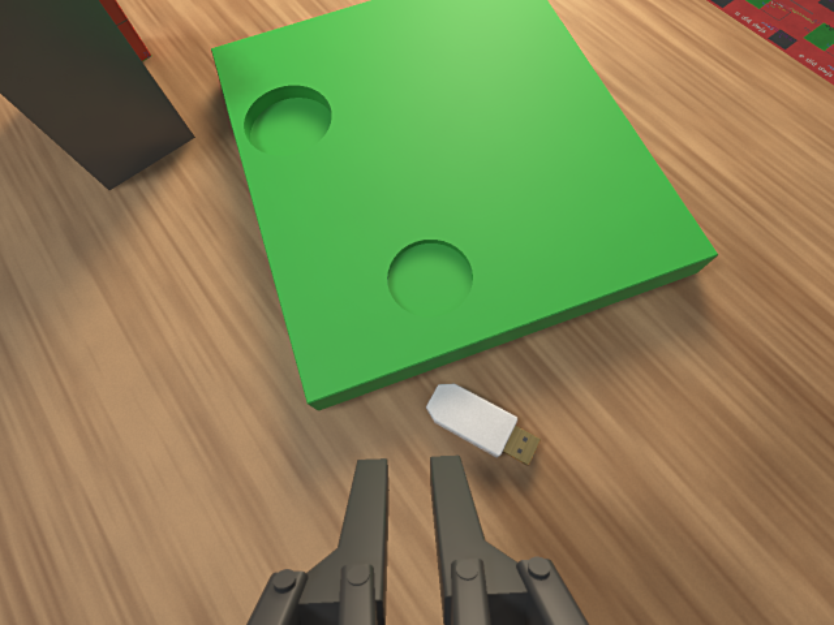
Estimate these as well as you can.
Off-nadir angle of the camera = 21°
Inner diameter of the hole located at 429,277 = 3.8cm
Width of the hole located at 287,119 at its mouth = 4.7cm
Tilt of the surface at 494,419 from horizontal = 0°
